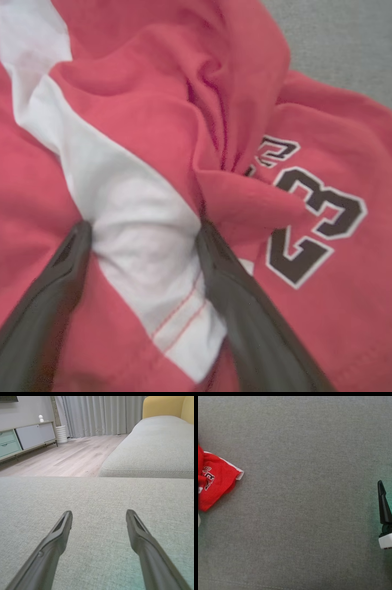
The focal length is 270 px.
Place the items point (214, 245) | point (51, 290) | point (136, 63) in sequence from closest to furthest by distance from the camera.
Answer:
point (51, 290), point (214, 245), point (136, 63)

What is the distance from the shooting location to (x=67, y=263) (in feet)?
0.235

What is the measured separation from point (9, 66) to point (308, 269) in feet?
0.459

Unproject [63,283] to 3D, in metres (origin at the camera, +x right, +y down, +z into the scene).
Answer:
(-0.035, 0.024, 0.066)

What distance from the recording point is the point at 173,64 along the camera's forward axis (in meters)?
0.112

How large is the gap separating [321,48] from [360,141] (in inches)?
3.29

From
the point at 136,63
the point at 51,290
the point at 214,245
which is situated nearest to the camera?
the point at 51,290

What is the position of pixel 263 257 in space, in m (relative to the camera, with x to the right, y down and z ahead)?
(0.022, 0.021, 0.095)

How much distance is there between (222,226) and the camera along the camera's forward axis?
0.098 metres

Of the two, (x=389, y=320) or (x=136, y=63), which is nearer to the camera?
(x=389, y=320)

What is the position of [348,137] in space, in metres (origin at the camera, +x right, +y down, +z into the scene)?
(0.051, -0.020, 0.102)

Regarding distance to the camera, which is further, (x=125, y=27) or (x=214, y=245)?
(x=125, y=27)

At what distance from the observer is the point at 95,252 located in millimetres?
88

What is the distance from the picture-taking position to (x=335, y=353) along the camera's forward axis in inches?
3.10

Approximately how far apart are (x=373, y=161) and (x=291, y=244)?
0.130 ft

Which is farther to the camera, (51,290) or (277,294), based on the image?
(277,294)

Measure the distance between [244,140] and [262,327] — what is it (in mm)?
64

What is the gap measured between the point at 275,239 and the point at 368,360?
0.134 feet

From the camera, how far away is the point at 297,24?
0.169 meters

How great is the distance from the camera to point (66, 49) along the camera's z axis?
0.113 m

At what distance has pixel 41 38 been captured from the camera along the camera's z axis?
0.111 meters

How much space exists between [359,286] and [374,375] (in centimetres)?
2.4

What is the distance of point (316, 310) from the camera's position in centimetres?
8.6
